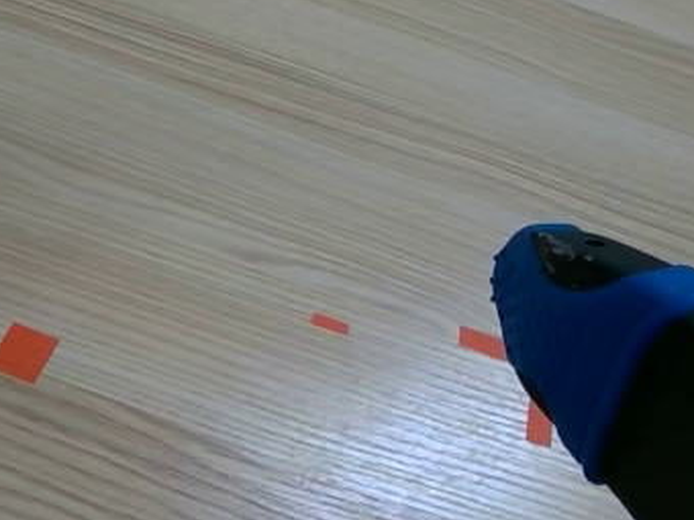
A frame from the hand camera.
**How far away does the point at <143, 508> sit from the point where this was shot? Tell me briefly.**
Measured from the camera, the point at <143, 508> is 27.0 centimetres away.

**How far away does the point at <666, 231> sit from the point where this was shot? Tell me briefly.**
Measured from the camera, the point at <666, 231> is 40.9 centimetres away.

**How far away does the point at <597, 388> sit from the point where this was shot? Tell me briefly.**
Measured from the camera, the point at <597, 388> is 10.1 centimetres away.

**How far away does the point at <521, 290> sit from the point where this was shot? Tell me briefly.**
Measured from the camera, the point at <521, 290> is 11.4 centimetres away.

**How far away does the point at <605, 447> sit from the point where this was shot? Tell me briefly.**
Measured from the camera, the point at <605, 447> is 10.2 centimetres away.

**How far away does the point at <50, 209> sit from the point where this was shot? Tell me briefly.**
Measured from the camera, the point at <50, 209> is 31.6 centimetres away.

